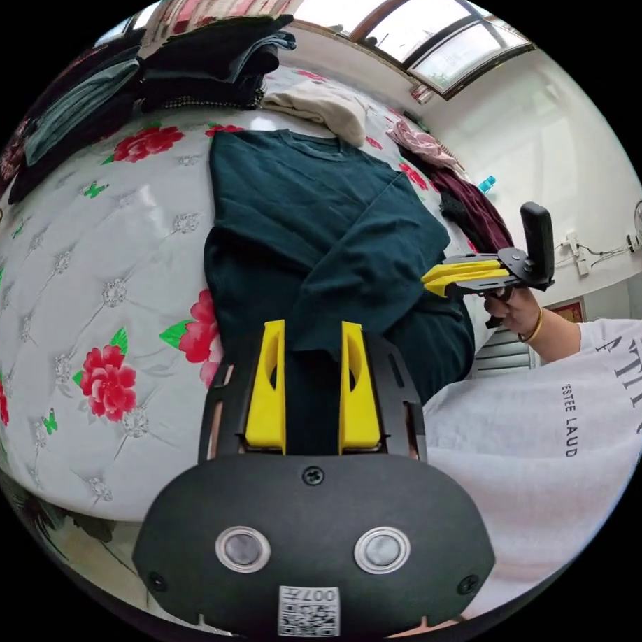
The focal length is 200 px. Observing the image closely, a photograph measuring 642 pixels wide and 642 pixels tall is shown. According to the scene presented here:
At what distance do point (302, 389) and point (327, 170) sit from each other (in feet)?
1.161

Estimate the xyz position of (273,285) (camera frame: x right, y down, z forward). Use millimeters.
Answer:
(-52, -38, 205)

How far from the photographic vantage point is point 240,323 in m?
0.182

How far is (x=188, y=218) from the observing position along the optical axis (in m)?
0.182

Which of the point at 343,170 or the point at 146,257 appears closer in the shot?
the point at 146,257

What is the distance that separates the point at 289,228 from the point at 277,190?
2.68 inches

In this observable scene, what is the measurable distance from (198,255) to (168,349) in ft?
0.338

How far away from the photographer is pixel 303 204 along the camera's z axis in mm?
243

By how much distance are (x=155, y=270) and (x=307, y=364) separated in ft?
0.628

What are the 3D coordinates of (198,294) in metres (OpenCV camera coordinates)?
(-0.123, -0.027, 0.174)

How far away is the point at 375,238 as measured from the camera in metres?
0.278

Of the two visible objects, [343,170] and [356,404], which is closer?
[356,404]

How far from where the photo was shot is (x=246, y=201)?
20.2cm

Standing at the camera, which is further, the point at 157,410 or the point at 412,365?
the point at 412,365

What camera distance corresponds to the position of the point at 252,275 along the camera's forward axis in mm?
198

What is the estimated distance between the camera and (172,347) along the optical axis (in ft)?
0.499

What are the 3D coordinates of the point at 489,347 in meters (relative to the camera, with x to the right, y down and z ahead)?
(1.410, 0.215, 1.270)

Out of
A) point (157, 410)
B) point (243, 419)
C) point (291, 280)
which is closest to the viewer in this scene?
point (243, 419)

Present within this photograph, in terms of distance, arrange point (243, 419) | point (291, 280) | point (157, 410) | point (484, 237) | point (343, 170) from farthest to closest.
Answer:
point (484, 237) → point (343, 170) → point (291, 280) → point (157, 410) → point (243, 419)

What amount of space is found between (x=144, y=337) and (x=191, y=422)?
0.092m

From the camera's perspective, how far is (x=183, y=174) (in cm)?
18.7

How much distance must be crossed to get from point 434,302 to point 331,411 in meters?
0.260

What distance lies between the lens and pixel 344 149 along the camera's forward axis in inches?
13.48
